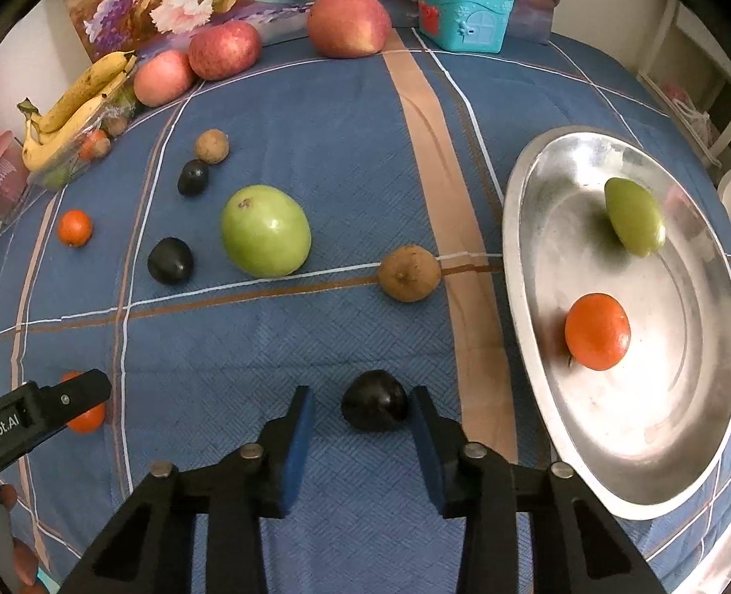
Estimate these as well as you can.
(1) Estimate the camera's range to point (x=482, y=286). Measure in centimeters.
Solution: 13.9 cm
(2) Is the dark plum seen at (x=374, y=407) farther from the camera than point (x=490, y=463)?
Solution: Yep
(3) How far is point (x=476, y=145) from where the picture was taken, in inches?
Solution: 6.4 in
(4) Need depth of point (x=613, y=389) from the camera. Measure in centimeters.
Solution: 11.7 cm
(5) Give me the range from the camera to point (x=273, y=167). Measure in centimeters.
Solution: 17.2 cm
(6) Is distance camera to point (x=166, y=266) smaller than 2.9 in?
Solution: Nope
